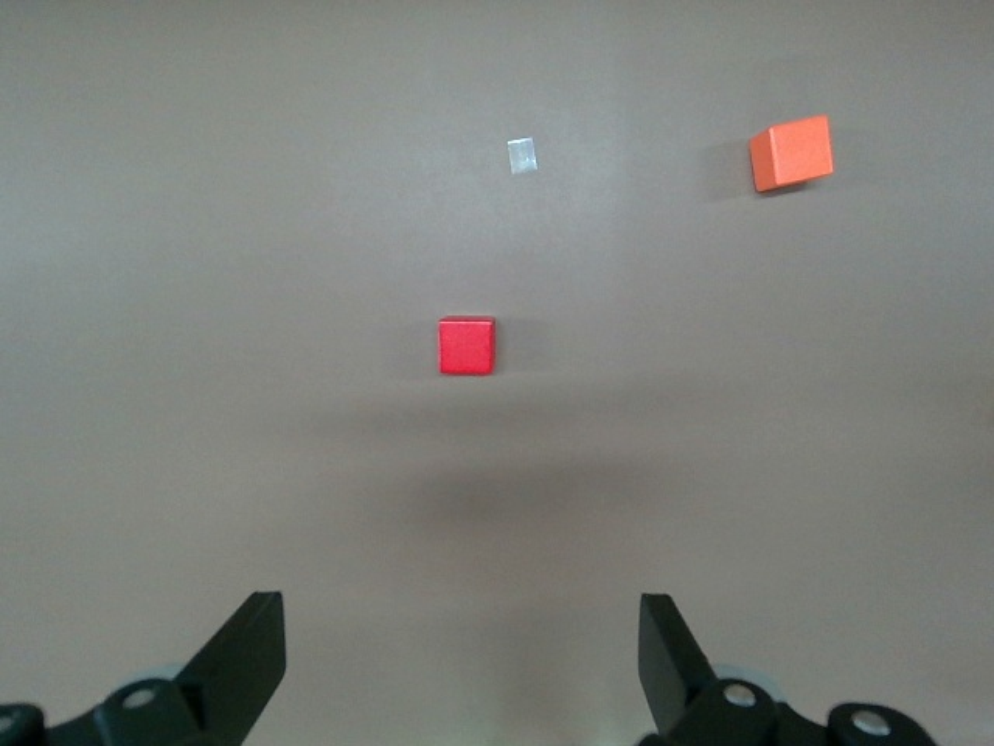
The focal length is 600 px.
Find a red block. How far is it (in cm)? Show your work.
Position in the image: (468, 338)
Edge pixels: (466, 316), (466, 373)
Apparent span = 373 − 316 = 57 px
Actual span ≈ 5.2 cm
Depth = focal length × actual span / apparent span = 600 × 5.2 / 57 = 54.7 cm
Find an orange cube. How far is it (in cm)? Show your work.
Position in the image: (792, 151)
Edge pixels: (785, 124), (798, 183)
Apparent span = √((798 − 785)² + (183 − 124)²) = 60 px
Actual span ≈ 5.1 cm
Depth = focal length × actual span / apparent span = 600 × 5.1 / 60 = 51.0 cm
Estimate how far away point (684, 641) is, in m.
0.12
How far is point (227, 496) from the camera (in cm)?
63.1
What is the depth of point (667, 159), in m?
0.56
